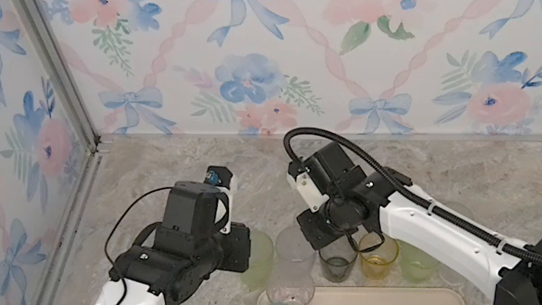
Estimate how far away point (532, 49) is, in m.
1.110
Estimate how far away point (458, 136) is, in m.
1.294
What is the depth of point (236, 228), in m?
0.739
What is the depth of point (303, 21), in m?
1.058
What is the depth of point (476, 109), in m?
1.236
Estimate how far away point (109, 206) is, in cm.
111.8
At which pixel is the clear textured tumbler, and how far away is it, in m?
(294, 286), 0.956 m
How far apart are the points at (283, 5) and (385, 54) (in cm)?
24.4
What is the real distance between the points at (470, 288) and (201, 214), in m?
0.588
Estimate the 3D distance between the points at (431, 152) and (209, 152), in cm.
52.4
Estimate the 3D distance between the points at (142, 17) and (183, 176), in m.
0.344
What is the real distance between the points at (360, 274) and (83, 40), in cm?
74.1
